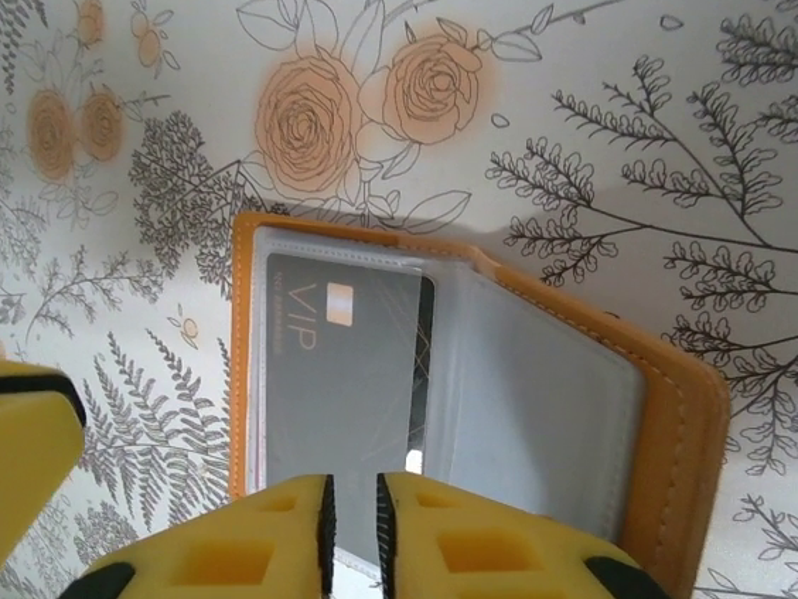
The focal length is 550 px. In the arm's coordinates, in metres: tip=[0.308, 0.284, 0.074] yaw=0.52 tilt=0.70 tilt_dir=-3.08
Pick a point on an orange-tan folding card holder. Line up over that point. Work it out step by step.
Orange-tan folding card holder: pixel (391, 351)
Going straight down, the gripper lands at: (473, 412)
Offset right in the picture ≈ -0.028 m
Offset up in the picture ≈ 0.009 m
Picture right, in the arm's axes = (cos(yaw), sin(yaw)) = (cos(0.52), sin(0.52)) = (0.868, 0.497)
Picture up, in the arm's axes = (-sin(yaw), cos(yaw)) = (-0.497, 0.868)
Move = offset right × picture right + offset up × picture up = -0.028 × (0.868, 0.497) + 0.009 × (-0.497, 0.868) = (-0.029, -0.006) m
Target = tip + move = (0.308, 0.284) + (-0.029, -0.006) = (0.279, 0.278) m
Distance to move = √((-0.029)² + (-0.006)²) = 0.030 m
Lined up before the move (within 0.02 m)? 0.030 ≥ 0.02, so no
